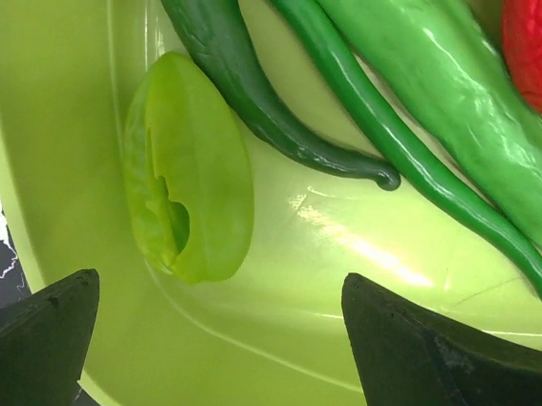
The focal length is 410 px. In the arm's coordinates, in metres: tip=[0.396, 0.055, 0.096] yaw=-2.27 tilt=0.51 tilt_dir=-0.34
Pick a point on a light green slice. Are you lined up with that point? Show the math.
Light green slice: at (190, 191)
Going straight down, the gripper lands at: (233, 246)
Error right in the picture ≈ -0.017 m
Error up in the picture ≈ 0.025 m
Picture right, in the arm's axes = (cos(yaw), sin(yaw)) = (cos(-2.27), sin(-2.27)) = (-0.644, -0.765)
Picture up, in the arm's axes = (-sin(yaw), cos(yaw)) = (0.765, -0.644)
Move = error right × picture right + error up × picture up = -0.017 × (-0.644, -0.765) + 0.025 × (0.765, -0.644) = (0.030, -0.003) m
Goal = tip + move = (0.396, 0.055) + (0.030, -0.003) = (0.426, 0.052) m
Length of the move = √(0.030² + (-0.003)²) = 0.030 m
Lined up (within 0.02 m)? 0.030 ≥ 0.02, so no
